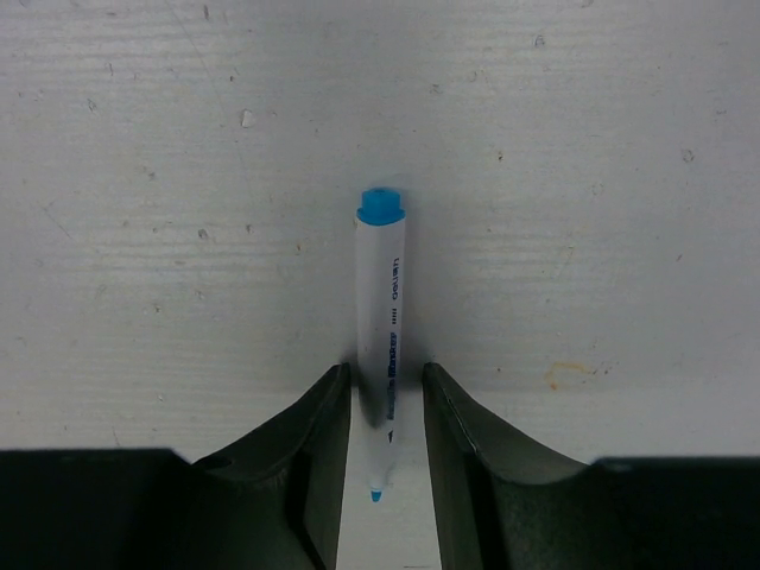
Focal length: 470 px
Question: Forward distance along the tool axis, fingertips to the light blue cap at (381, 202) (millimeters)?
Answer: 12 millimeters

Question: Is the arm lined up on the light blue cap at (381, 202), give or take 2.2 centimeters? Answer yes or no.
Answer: no

